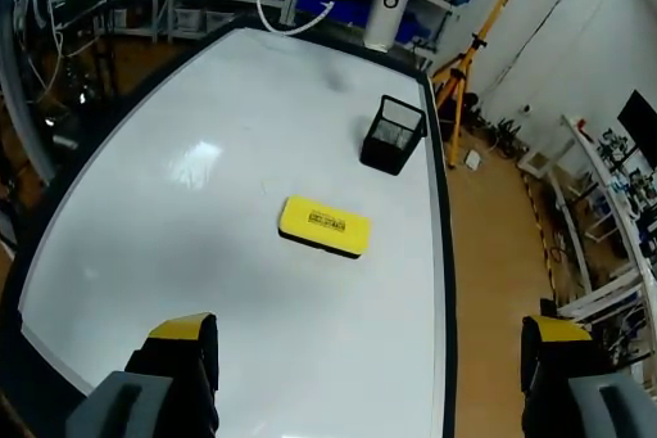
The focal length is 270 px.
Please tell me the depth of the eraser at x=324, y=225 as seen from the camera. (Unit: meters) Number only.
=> 0.331
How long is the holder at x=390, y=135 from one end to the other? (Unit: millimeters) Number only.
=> 119
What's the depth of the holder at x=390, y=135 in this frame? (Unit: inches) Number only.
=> 15.7
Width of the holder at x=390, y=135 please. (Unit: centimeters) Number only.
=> 7.5
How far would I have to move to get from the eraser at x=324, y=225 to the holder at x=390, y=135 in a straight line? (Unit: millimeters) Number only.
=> 171
